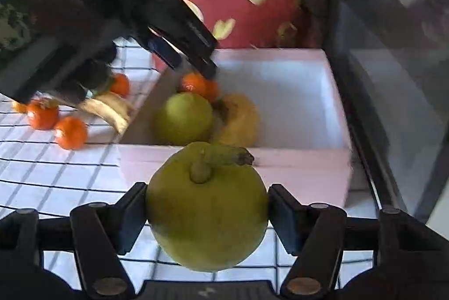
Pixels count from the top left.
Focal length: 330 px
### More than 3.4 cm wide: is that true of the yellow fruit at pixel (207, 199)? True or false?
True

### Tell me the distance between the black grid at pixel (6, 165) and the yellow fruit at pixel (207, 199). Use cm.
36.9

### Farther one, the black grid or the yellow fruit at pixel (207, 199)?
black grid

